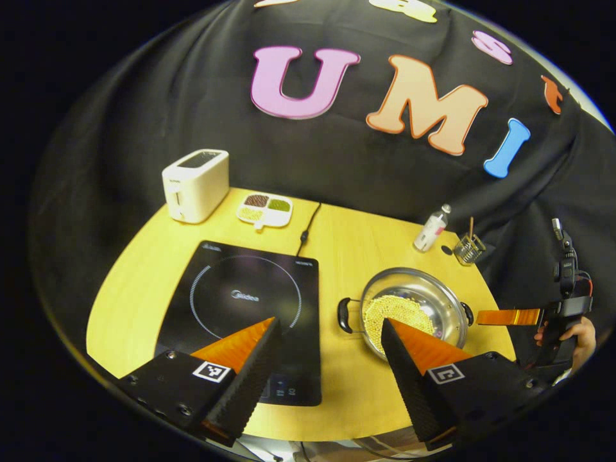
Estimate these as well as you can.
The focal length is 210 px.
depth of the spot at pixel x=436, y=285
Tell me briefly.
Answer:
The camera is separated from the spot at pixel x=436, y=285 by 0.379 meters.
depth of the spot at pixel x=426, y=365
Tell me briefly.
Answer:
The camera is separated from the spot at pixel x=426, y=365 by 0.067 meters.
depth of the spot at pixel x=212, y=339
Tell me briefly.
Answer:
The camera is separated from the spot at pixel x=212, y=339 by 0.255 meters.
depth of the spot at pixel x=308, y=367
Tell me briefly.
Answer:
The camera is separated from the spot at pixel x=308, y=367 by 0.246 meters.
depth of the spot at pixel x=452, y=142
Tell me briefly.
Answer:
The camera is separated from the spot at pixel x=452, y=142 by 0.487 meters.
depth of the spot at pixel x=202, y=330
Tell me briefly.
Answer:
The camera is separated from the spot at pixel x=202, y=330 by 0.262 meters.
